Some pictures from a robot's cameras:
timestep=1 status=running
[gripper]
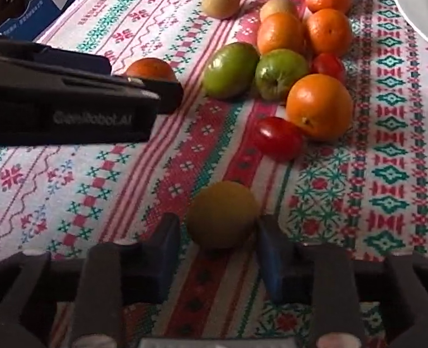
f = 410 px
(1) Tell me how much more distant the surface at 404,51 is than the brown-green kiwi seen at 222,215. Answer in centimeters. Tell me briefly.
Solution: Something like 9.0 cm.
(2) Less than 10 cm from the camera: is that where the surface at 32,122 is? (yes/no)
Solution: No.
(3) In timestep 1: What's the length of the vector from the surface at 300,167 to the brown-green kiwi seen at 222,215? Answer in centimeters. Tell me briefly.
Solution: approx 6.7 cm
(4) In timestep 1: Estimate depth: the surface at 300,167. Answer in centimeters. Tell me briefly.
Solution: 19.4 cm, roughly.
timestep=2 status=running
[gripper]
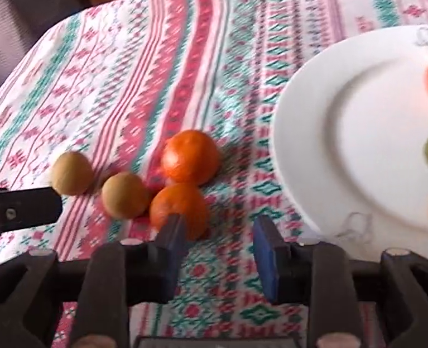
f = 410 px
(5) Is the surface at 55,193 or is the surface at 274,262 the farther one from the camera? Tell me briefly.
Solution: The surface at 55,193 is the more distant one.
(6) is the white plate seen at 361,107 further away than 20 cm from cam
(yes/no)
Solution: Yes.
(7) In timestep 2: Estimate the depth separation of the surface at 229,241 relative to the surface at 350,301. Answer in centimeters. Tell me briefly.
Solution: Looks like 13.3 cm.
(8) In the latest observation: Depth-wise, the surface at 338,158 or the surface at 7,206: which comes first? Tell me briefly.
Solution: the surface at 7,206
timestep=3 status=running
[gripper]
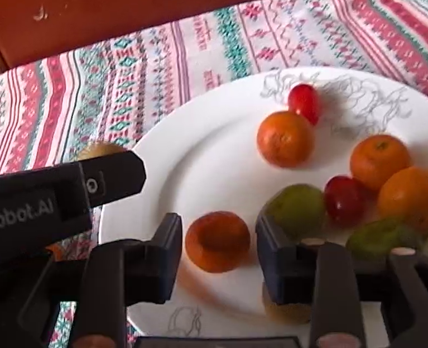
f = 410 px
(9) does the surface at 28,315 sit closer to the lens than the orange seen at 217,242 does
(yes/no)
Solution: Yes.
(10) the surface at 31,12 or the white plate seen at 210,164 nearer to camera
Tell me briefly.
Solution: the white plate seen at 210,164
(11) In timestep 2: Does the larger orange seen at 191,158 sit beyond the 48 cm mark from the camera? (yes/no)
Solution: No.
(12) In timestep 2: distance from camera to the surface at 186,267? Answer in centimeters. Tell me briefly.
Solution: Close to 20.2 cm.
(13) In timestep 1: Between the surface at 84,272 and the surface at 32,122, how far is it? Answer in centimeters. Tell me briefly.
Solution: Close to 6.2 cm.
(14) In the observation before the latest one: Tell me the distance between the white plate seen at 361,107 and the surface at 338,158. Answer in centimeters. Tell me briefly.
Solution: Approximately 4.4 cm.
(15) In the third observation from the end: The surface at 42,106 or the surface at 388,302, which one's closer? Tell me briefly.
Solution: the surface at 388,302
